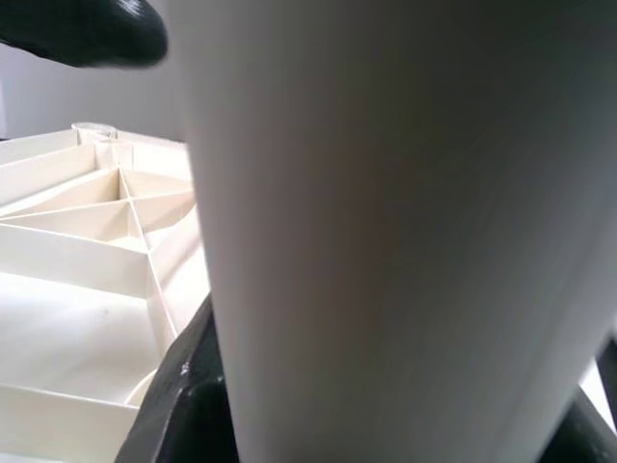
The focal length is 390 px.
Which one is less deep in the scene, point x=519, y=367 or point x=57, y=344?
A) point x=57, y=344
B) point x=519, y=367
B
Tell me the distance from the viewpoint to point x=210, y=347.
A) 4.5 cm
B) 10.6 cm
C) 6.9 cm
C
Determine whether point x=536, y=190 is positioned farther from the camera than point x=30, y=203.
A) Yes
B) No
B
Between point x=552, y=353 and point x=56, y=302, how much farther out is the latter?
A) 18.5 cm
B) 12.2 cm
A
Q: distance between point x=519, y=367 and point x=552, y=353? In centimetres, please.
0.7 cm.
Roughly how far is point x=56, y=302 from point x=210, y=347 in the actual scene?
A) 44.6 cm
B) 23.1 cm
B
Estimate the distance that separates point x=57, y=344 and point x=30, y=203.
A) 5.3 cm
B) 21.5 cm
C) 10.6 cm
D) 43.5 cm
B
